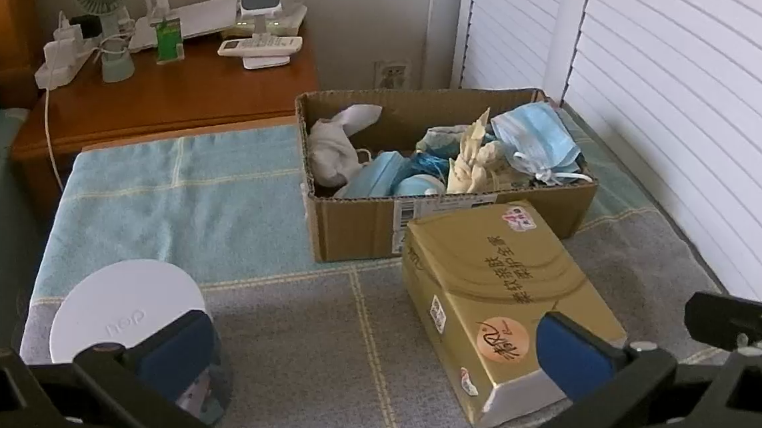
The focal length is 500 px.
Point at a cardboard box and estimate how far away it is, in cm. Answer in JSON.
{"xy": [486, 272], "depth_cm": 29.1}
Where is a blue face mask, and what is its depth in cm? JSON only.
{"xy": [541, 149], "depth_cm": 37.5}
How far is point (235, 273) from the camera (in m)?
0.365
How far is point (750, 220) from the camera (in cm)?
33.5
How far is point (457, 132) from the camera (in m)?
0.415
